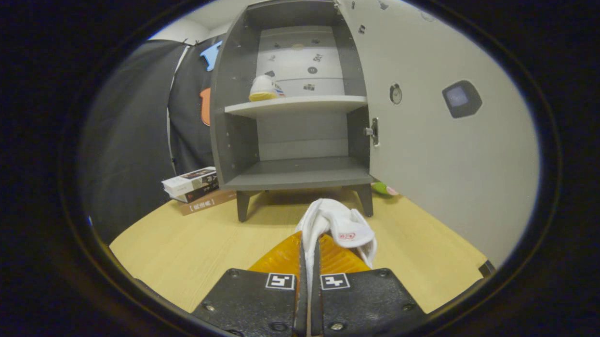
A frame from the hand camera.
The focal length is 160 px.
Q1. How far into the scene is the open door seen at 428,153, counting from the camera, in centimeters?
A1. about 14 centimeters

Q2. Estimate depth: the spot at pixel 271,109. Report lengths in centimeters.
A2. about 36 centimeters

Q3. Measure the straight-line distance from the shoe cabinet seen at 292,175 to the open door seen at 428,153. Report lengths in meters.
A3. about 0.29 meters

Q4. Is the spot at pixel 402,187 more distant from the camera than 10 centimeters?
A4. yep

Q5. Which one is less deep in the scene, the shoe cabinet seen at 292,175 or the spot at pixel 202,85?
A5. the shoe cabinet seen at 292,175

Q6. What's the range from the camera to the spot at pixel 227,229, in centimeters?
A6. about 35 centimeters

